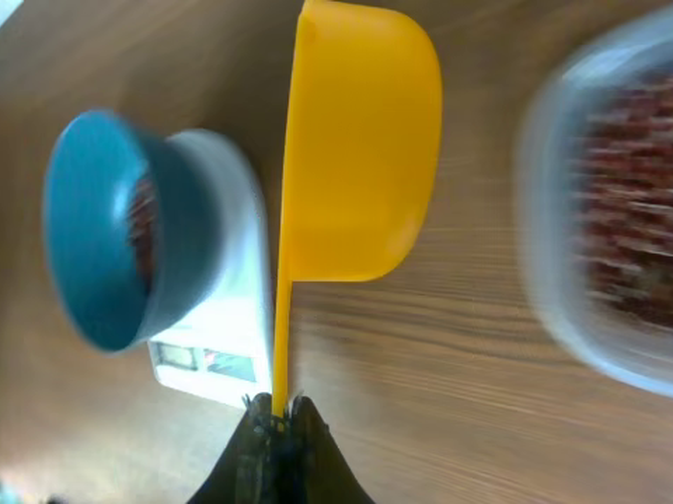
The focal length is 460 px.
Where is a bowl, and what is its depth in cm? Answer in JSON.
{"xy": [107, 153], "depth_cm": 35.6}
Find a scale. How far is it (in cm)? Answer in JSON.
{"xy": [211, 352], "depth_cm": 37.4}
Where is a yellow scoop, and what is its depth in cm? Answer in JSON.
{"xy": [366, 90], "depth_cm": 9.3}
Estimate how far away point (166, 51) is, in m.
0.419
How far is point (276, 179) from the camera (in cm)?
33.8
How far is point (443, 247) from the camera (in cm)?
25.7
